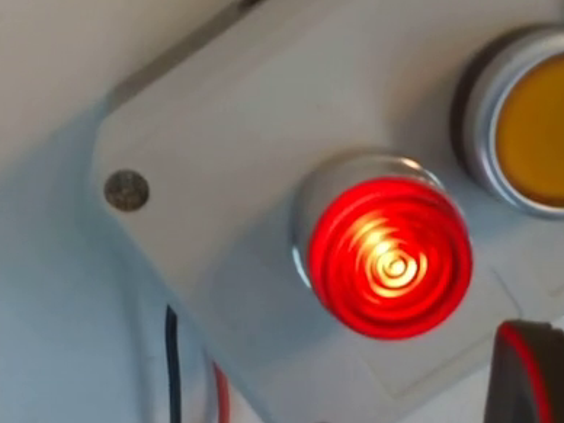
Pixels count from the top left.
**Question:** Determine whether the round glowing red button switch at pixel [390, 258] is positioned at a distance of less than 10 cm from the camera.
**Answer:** no

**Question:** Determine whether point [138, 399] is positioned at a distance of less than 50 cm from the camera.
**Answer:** yes

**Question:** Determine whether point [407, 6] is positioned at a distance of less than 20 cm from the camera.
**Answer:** yes

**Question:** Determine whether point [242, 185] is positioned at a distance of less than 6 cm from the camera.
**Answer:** no

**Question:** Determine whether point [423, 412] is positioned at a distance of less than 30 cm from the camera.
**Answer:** yes

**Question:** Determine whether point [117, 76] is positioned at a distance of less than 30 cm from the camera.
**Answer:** yes

